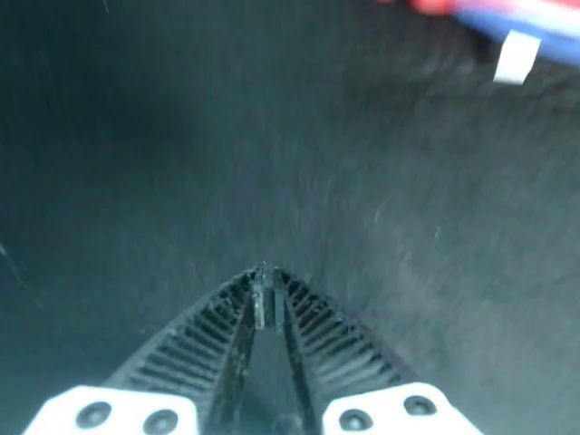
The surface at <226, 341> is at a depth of 9.6 centimetres.
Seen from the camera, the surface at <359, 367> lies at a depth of 8.8 centimetres.
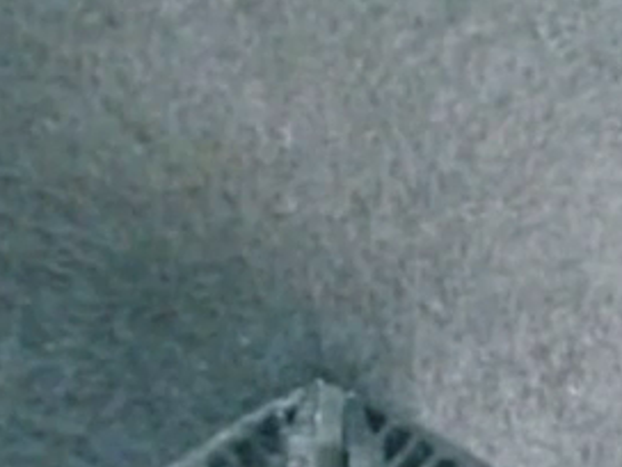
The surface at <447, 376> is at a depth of 12.9 centimetres.
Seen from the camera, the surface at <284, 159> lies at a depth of 12.8 centimetres.
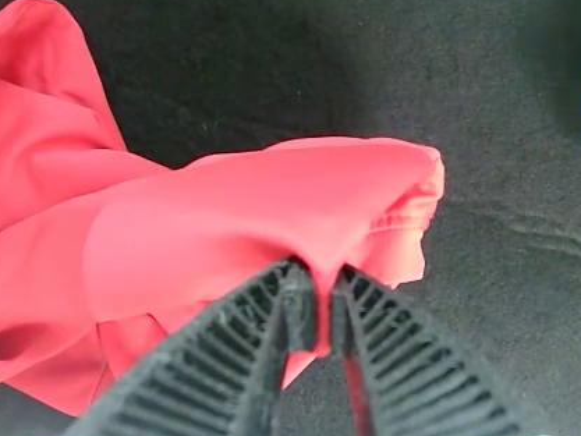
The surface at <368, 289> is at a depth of 12.1 centimetres.
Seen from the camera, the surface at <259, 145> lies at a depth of 28.5 centimetres.
